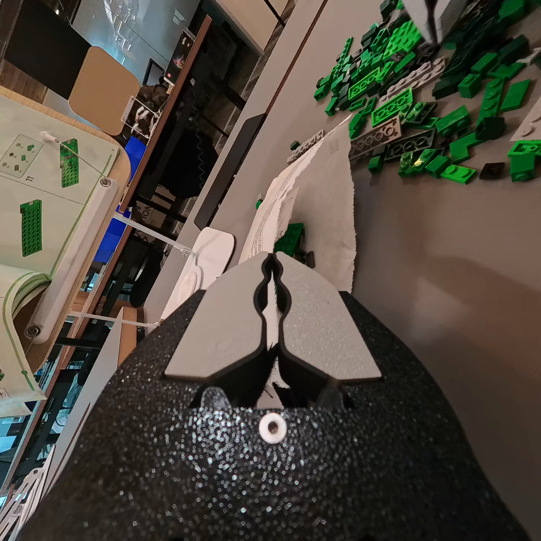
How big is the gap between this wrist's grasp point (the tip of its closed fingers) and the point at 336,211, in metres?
0.06

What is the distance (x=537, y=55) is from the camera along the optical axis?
128mm

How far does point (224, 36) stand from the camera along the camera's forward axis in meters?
3.19

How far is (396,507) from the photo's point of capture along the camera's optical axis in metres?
0.04

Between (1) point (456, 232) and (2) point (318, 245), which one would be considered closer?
(1) point (456, 232)

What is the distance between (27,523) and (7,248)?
0.34m

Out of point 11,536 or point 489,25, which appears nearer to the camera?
point 489,25

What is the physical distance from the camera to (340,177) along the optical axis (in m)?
0.16

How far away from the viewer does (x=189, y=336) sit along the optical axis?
75 millimetres

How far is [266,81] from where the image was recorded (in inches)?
18.96

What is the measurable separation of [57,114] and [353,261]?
41.2 centimetres

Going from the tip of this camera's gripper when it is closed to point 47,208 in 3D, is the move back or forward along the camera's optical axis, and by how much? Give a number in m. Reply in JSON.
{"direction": "forward", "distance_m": 0.130}

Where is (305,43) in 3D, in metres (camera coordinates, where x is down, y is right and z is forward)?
(-0.394, 0.061, 0.394)

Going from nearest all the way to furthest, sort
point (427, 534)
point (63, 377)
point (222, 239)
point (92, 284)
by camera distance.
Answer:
point (427, 534), point (222, 239), point (63, 377), point (92, 284)

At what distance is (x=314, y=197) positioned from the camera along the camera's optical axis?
6.53 inches

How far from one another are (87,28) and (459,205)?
4174 millimetres

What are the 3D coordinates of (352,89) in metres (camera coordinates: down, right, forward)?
(-0.194, 0.088, 0.243)

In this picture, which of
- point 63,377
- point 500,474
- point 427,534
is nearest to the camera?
point 427,534

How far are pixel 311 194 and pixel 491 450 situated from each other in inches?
6.30

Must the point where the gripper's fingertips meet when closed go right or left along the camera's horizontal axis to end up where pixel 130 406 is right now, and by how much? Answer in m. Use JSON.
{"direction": "left", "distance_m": 0.035}

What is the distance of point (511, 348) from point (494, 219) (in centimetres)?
6.5

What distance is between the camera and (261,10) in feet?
10.32

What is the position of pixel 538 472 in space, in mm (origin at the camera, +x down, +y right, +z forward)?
(74, 99, 83)

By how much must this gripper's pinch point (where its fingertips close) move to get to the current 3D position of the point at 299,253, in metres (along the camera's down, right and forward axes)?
(-0.004, 0.023, 0.035)

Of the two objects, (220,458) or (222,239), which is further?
(222,239)

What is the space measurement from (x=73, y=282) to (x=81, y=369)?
251.1cm

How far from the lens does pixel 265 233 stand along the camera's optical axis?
0.16 m
